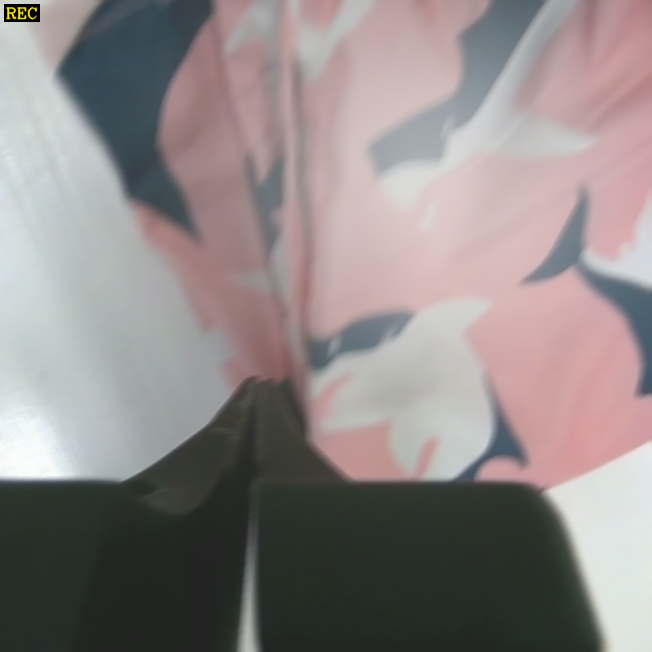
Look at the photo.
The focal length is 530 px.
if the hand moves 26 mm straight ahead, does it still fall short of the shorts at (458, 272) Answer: Yes
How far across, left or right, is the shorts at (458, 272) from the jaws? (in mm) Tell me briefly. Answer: Close to 68 mm right.
